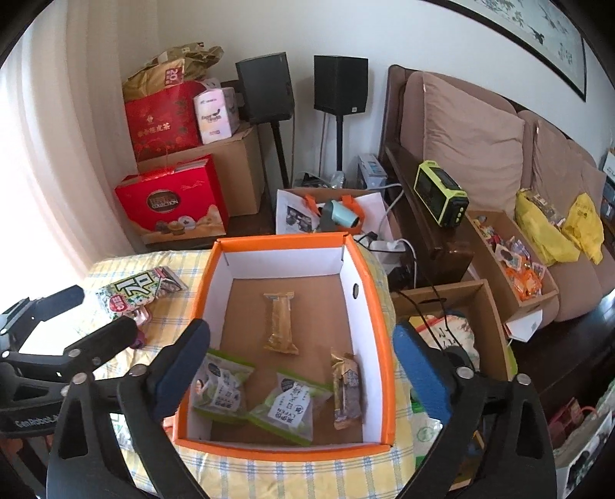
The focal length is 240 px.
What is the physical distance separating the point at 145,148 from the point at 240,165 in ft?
1.051

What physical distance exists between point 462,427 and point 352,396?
7.27 inches

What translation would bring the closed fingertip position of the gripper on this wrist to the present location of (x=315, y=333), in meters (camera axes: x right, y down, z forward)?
(0.016, 0.059, 0.147)

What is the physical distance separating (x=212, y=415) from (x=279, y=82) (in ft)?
2.500

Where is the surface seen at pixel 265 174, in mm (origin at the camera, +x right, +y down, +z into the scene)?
(-151, -335, 939)

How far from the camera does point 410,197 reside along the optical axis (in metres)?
0.539

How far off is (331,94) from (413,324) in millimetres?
726

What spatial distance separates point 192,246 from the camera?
0.678 meters

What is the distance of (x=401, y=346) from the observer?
0.300 ft

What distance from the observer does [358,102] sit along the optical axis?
691 mm

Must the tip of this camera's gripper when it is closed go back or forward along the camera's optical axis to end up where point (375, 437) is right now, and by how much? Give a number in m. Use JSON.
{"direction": "forward", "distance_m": 0.024}

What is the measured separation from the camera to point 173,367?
6.9 cm

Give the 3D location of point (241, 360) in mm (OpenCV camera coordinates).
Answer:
(-66, 117, 238)

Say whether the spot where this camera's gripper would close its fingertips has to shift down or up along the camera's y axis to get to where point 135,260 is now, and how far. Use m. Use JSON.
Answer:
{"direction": "up", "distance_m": 0.026}

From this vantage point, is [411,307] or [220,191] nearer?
[411,307]

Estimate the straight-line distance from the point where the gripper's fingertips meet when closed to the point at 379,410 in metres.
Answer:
0.124

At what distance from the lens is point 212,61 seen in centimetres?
53.7

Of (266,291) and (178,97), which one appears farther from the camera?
(178,97)

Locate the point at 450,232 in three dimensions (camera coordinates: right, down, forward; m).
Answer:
(0.312, -0.048, 0.424)

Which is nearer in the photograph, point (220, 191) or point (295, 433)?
point (295, 433)

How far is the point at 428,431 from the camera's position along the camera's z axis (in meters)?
0.258

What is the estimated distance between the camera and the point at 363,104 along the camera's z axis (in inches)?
27.78

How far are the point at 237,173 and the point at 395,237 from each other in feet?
1.670

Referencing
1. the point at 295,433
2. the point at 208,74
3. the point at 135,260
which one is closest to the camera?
the point at 295,433

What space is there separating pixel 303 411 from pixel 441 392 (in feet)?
0.570

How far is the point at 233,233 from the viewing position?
704mm

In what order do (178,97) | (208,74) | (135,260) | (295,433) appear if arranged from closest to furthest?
1. (295,433)
2. (135,260)
3. (178,97)
4. (208,74)
